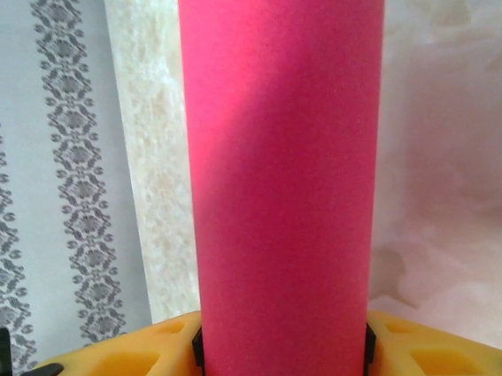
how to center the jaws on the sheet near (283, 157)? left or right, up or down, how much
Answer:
Left 0.1 centimeters and up 5.1 centimeters
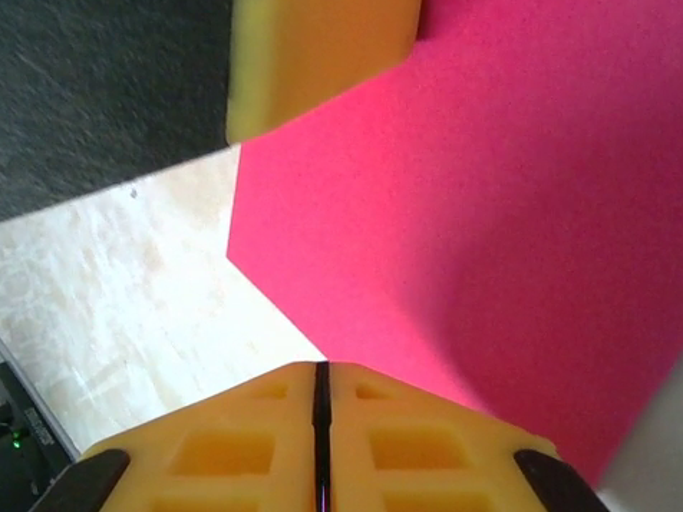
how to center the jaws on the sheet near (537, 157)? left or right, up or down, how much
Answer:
Right 3.1 centimeters and up 3.9 centimeters
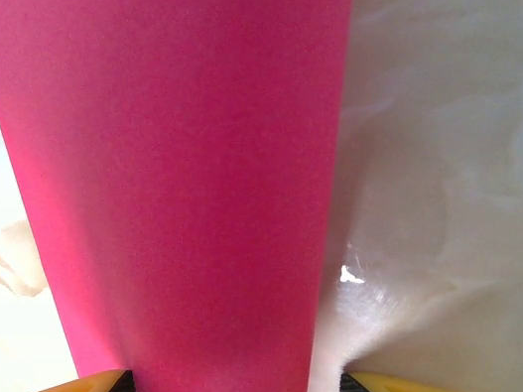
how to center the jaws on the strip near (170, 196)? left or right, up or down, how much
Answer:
Left 1.4 centimeters and up 4.7 centimeters
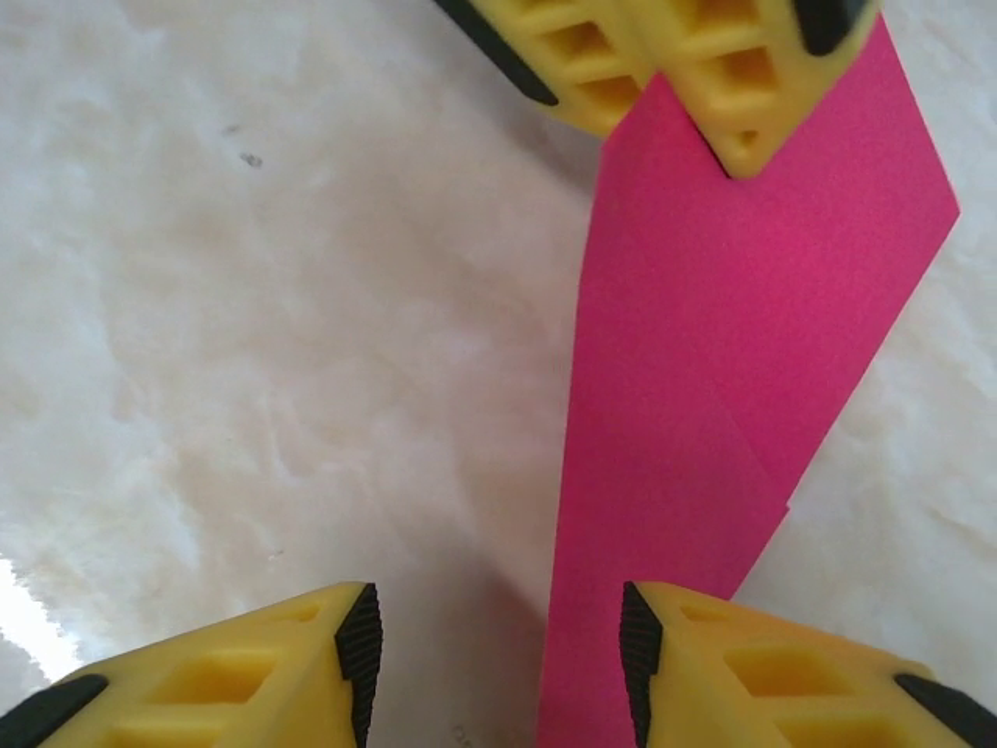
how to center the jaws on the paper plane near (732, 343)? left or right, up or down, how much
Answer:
Right 4.5 centimeters and up 2.7 centimeters
